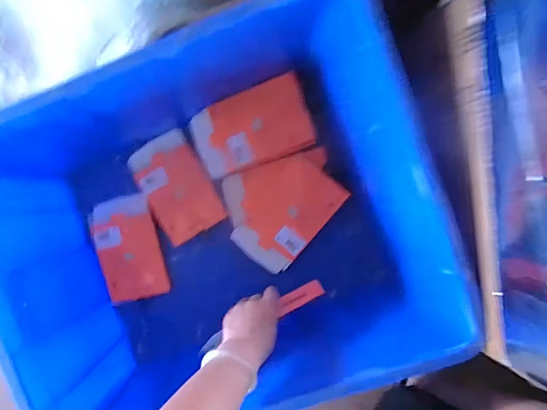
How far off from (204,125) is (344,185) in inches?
11.42

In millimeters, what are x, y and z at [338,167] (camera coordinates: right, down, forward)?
(120, -68, 784)

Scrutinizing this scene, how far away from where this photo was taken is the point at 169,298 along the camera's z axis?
2.654 feet

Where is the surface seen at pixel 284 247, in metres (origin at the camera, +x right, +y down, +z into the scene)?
(0.019, 0.086, 0.788)

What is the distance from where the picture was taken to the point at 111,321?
0.76 meters

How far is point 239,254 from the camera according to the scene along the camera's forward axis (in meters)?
0.82

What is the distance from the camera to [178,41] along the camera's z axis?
0.48m

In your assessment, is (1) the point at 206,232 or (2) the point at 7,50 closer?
(2) the point at 7,50

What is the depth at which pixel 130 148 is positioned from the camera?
2.649 feet

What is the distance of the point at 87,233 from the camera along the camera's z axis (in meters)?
0.78

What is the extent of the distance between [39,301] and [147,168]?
0.34 metres

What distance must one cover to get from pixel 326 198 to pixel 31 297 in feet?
1.76

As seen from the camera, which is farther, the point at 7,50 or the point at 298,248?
the point at 298,248

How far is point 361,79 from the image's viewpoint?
1.794 ft

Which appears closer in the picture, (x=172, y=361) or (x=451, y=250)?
(x=451, y=250)

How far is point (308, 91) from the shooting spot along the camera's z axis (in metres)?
0.75

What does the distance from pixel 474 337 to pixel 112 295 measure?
64.5cm

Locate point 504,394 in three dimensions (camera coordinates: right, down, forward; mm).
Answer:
(340, 284, 616)

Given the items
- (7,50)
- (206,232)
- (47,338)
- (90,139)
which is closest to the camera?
(7,50)

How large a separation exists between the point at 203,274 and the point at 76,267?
255 millimetres

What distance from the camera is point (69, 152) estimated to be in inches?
27.78

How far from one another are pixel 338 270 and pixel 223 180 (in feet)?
0.99

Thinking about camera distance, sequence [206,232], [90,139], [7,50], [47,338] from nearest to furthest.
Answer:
[7,50] → [47,338] → [90,139] → [206,232]
